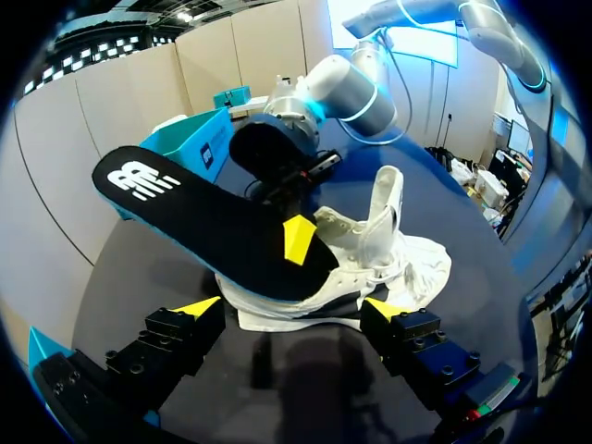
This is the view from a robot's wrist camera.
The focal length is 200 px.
please estimate depth for the point at (x=308, y=347)
Give it in cm. Number only.
19.6
please estimate depth for the point at (x=202, y=105)
Give it in cm. Number only.
205.4
please estimate depth for the point at (x=148, y=99)
Give it in cm. Number only.
145.3
please estimate depth for the point at (x=312, y=335)
Give it in cm. Number only.
20.6
